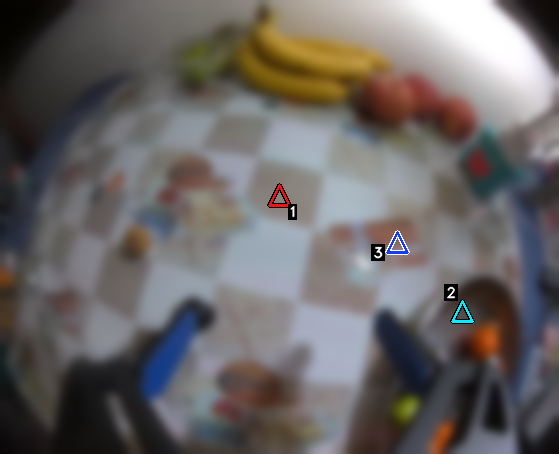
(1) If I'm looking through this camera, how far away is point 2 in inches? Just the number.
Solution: 6.3
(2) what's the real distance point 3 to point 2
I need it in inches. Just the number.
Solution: 4.5
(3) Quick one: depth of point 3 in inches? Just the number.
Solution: 7.1
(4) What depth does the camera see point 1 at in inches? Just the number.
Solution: 7.4
